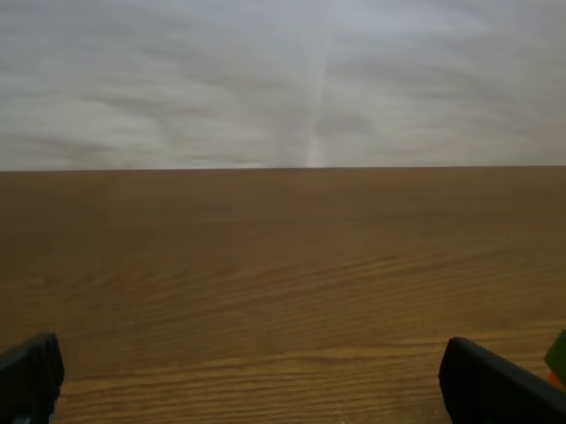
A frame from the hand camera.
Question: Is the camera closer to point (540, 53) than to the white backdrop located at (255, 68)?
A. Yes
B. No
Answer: B

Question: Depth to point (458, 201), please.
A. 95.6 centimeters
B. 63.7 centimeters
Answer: B

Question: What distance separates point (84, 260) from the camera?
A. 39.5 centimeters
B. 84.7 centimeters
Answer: A

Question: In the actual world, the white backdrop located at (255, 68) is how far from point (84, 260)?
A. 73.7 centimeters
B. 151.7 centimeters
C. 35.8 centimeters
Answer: C

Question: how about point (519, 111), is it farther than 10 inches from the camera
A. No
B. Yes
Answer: B

